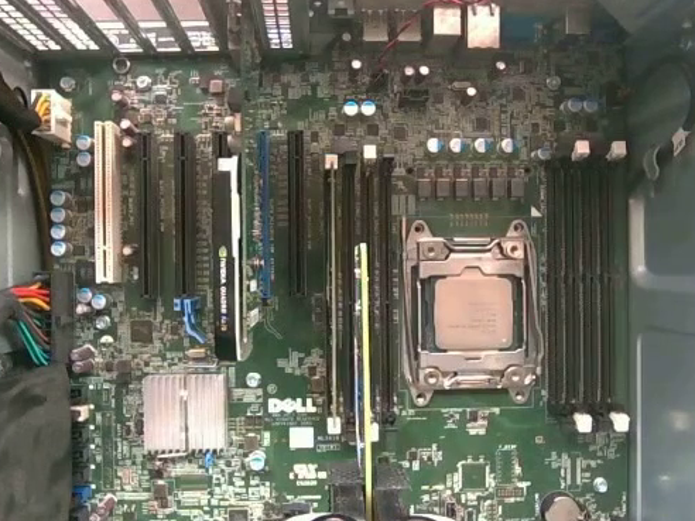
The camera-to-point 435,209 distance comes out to 32 centimeters.
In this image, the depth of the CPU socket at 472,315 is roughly 31 centimeters.
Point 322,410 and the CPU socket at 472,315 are 10 centimeters apart.
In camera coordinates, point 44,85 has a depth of 30 centimeters.
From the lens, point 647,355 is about 31 centimeters away.
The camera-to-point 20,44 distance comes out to 28 centimeters.
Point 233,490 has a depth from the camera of 31 centimeters.
